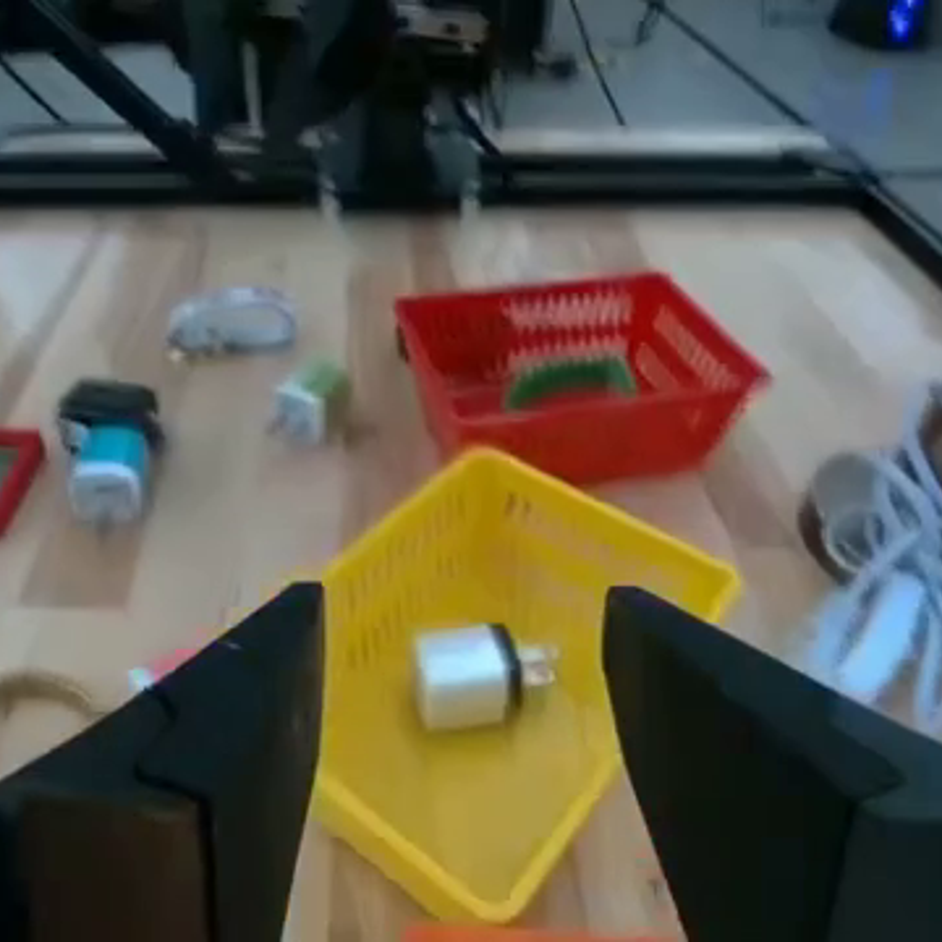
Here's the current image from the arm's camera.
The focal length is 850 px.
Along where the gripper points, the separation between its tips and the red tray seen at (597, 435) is 26.4 cm.
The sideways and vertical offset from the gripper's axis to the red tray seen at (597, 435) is 8.2 cm to the right and 6.0 cm down.
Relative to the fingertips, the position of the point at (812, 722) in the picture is lower.
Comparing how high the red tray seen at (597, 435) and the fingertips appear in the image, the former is higher.
